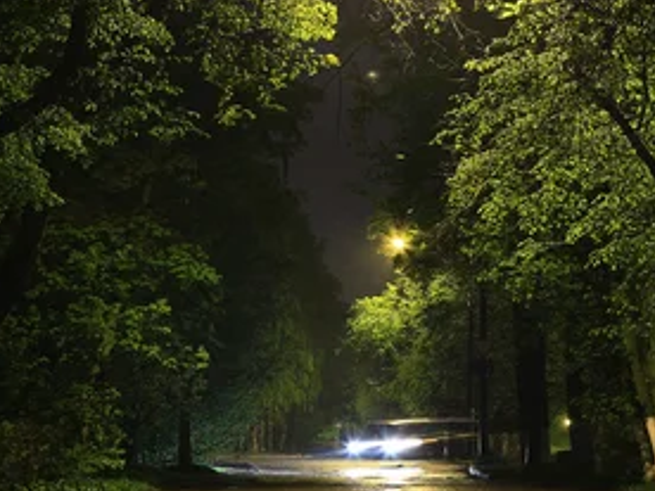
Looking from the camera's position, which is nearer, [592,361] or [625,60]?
[625,60]

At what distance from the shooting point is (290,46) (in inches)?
1188

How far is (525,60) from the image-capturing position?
28290 millimetres

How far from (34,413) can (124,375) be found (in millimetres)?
14847

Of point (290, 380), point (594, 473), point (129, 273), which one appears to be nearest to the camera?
point (129, 273)

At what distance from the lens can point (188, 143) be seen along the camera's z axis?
57.7 m

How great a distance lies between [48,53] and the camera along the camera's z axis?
36130 mm

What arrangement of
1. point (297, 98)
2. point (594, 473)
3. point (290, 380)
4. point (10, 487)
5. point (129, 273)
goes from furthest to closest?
point (290, 380)
point (297, 98)
point (594, 473)
point (129, 273)
point (10, 487)

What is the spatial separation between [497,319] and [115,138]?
44697 mm

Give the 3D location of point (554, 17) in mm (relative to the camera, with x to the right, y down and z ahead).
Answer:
(2932, -2946, 23379)

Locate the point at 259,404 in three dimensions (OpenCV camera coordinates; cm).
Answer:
(-259, 610, 7044)

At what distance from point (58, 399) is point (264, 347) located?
28847 millimetres

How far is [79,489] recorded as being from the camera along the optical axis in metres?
35.5

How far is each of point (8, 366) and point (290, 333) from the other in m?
39.3

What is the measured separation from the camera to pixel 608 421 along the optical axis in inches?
1878

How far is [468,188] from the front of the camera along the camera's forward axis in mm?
34230

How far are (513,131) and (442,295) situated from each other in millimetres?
30996

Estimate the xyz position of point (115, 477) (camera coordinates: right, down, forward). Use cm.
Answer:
(-525, 575, 4562)

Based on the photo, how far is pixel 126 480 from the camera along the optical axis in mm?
45110

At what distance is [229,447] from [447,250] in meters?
22.1

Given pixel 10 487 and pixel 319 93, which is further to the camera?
pixel 319 93

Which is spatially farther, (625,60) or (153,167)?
(153,167)

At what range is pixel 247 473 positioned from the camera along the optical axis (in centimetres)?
6995
